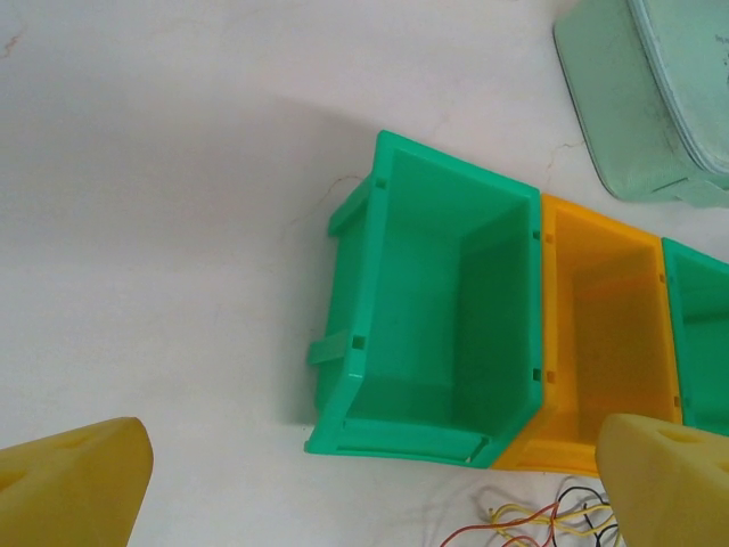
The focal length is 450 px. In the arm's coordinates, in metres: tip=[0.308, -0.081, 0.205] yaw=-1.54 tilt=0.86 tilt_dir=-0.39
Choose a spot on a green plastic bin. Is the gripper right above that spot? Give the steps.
Green plastic bin: pixel (426, 356)
Going straight down, the gripper lands at: (232, 425)
Offset right in the picture ≈ 0.128 m
Offset up in the picture ≈ 0.045 m
Picture right, in the arm's axes = (cos(yaw), sin(yaw)) = (cos(-1.54), sin(-1.54)) = (0.031, -1.000)
Picture up, in the arm's axes = (-sin(yaw), cos(yaw)) = (1.000, 0.031)
Move = offset right × picture right + offset up × picture up = 0.128 × (0.031, -1.000) + 0.045 × (1.000, 0.031) = (0.049, -0.127) m
Target = tip + move = (0.308, -0.081) + (0.049, -0.127) = (0.357, -0.208) m
Distance to move = √(0.049² + (-0.127)²) = 0.136 m
Lined up (within 0.02 m)? 0.136 ≥ 0.02, so no
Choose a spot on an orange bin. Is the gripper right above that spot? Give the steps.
Orange bin: pixel (608, 336)
Going straight down, the gripper lands at: (232, 425)
Offset right in the picture ≈ 0.274 m
Offset up in the picture ≈ 0.063 m
Picture right, in the arm's axes = (cos(yaw), sin(yaw)) = (cos(-1.54), sin(-1.54)) = (0.031, -1.000)
Picture up, in the arm's axes = (-sin(yaw), cos(yaw)) = (1.000, 0.031)
Move = offset right × picture right + offset up × picture up = 0.274 × (0.031, -1.000) + 0.063 × (1.000, 0.031) = (0.071, -0.272) m
Target = tip + move = (0.308, -0.081) + (0.071, -0.272) = (0.379, -0.353) m
Distance to move = √(0.071² + (-0.272)²) = 0.281 m
Lined up (within 0.02 m)? 0.281 ≥ 0.02, so no
